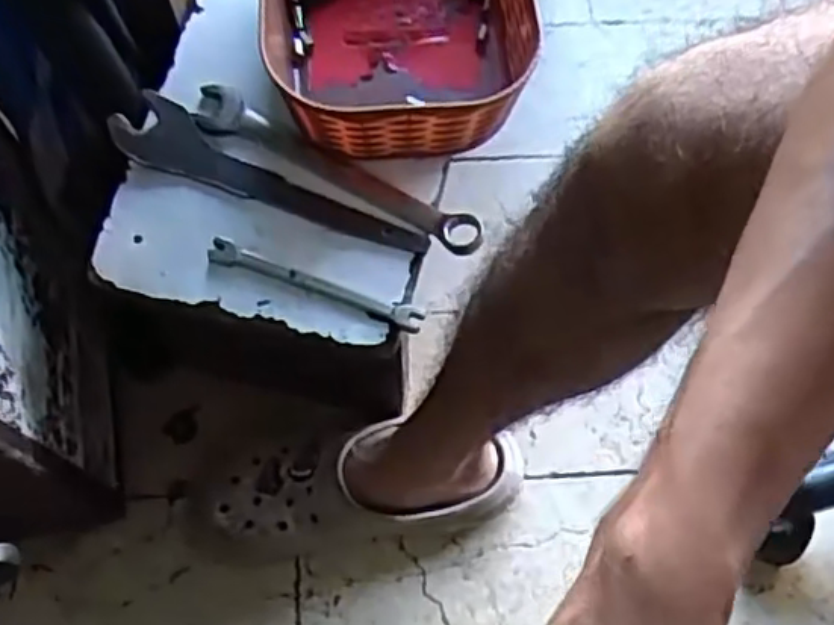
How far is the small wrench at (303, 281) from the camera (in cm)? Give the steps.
Opposite edges: (210, 248), (423, 323)
True size across the view ≈ 13.6 cm
Size in pixels = √((423 − 210)² + (323 − 248)²) = 226 px
Focal length ≈ 880 px
Depth = focal length × true size ÷ size in pixels = 880 × 13.6 ÷ 226 = 53.0 cm
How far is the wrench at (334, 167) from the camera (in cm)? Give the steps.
Opposite edges: (199, 101), (483, 242)
True size across the view ≈ 20.0 cm
Size in pixels = √((483 − 199)² + (242 − 101)²) = 317 px
Depth = focal length × true size ÷ size in pixels = 880 × 20.0 ÷ 317 = 55.5 cm
